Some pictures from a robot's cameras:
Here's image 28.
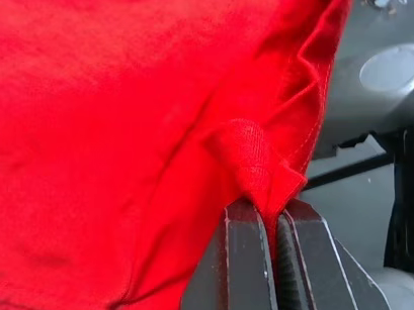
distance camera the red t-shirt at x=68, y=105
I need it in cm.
14.1

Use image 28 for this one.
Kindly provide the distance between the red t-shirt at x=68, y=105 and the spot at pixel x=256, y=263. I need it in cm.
10.0

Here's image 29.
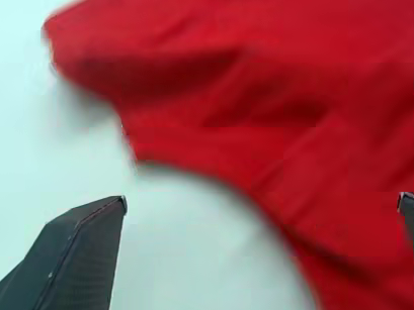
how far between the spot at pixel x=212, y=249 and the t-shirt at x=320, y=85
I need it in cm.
8.3

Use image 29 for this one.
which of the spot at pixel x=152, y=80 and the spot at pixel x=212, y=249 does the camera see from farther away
spot at pixel x=152, y=80

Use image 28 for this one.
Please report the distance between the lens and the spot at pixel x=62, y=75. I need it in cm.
14.6

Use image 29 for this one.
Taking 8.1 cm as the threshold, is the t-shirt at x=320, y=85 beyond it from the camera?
Yes

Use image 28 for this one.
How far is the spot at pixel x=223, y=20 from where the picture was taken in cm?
17.7

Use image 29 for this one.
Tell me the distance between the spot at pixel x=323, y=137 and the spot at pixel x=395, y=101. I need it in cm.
3.3

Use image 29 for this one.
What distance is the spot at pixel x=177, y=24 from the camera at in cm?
19.9

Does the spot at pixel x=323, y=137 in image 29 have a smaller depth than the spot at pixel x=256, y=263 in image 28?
No

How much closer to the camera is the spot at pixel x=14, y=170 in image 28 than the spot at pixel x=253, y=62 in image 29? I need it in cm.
5.6

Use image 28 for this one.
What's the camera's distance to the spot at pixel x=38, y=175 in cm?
12.8

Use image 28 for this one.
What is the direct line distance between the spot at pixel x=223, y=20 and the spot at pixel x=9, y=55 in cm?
8.7

